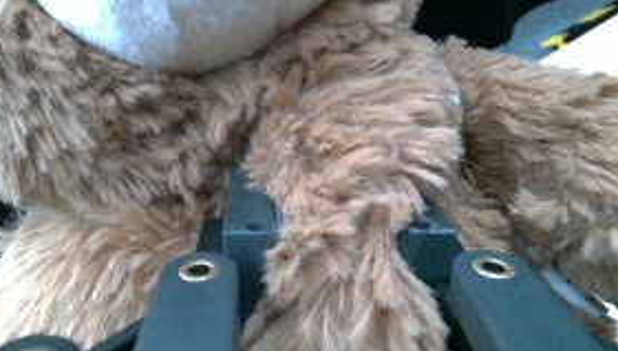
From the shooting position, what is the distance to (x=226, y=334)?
0.061m

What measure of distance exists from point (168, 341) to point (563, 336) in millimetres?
49

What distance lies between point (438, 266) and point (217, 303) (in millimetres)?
39

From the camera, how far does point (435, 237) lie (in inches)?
3.27

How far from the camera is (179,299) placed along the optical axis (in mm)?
67

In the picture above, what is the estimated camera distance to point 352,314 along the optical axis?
0.243 ft

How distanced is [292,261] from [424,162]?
1.18 inches

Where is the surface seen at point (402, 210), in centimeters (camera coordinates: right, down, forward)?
(1.6, 0.6, 8.3)

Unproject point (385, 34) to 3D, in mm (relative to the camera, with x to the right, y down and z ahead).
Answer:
(16, -30, 103)

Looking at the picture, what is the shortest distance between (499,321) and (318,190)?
0.111 ft

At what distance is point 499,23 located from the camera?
4.833ft

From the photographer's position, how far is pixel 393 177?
8.6 centimetres

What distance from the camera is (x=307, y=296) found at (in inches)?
3.00

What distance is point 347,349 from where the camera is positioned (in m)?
0.072

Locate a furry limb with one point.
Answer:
[349, 149]
